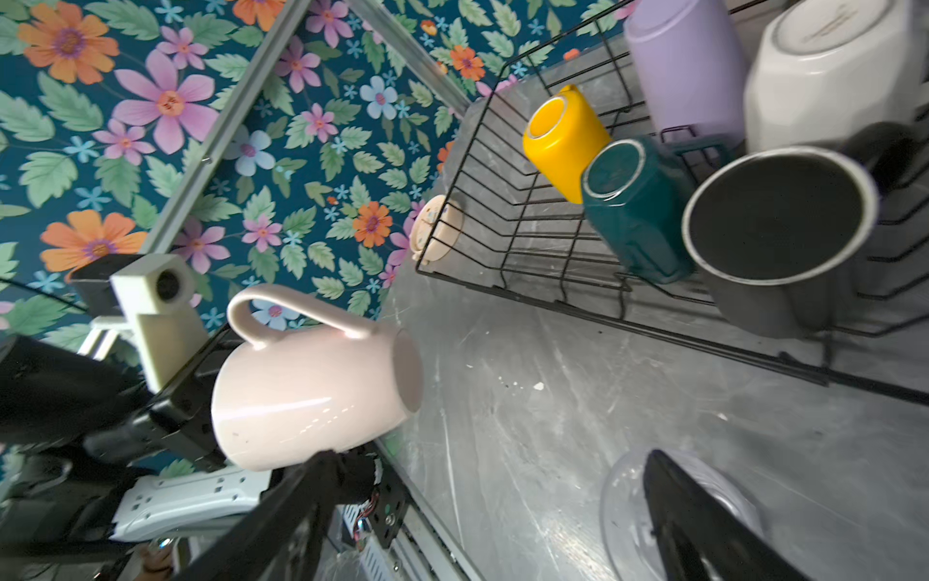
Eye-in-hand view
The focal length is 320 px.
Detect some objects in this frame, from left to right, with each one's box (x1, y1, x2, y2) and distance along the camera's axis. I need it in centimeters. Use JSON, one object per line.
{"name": "black wire dish rack", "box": [416, 0, 929, 405], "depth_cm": 50.1}
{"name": "yellow mug", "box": [523, 85, 612, 204], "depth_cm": 33.0}
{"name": "teal mug", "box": [582, 136, 731, 284], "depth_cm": 22.4}
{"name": "clear glass", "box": [600, 448, 764, 581], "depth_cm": 26.3}
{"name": "purple cup", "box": [624, 0, 749, 147], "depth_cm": 24.9}
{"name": "black mug", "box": [682, 122, 917, 338], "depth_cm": 17.3}

